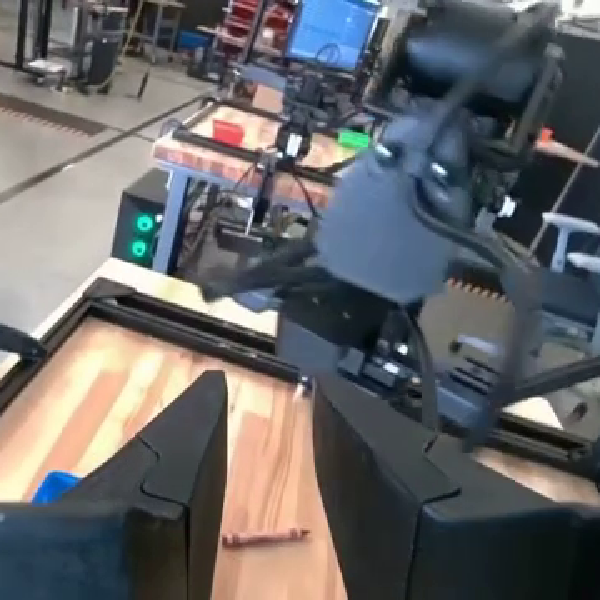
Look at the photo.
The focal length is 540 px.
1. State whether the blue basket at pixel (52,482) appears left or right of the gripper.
left
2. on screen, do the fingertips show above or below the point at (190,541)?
above
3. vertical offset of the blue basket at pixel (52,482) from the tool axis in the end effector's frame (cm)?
23.3 cm down
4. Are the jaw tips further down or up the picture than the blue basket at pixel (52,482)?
up
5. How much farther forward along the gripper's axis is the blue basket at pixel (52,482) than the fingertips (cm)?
about 26.9 cm
